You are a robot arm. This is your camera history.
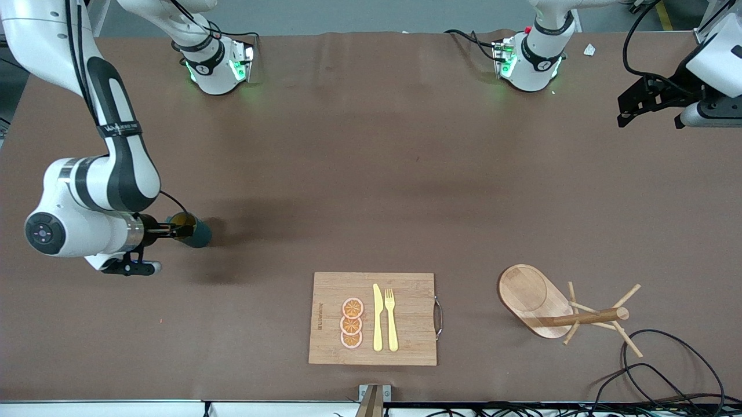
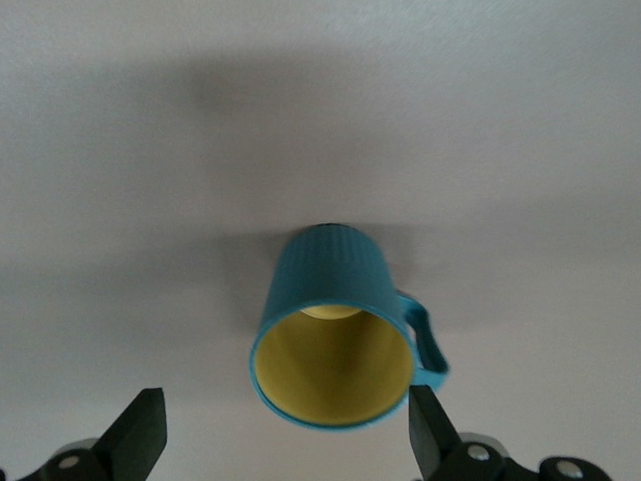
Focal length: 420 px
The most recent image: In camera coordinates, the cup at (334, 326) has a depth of 291 millimeters.
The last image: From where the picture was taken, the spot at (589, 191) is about 257 millimeters away.
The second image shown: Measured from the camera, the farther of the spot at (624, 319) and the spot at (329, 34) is the spot at (624, 319).
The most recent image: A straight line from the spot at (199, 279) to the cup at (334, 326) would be 101 millimeters long.
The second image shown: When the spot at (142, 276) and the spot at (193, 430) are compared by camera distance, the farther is the spot at (193, 430).
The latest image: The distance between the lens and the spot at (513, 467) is 103 millimeters.
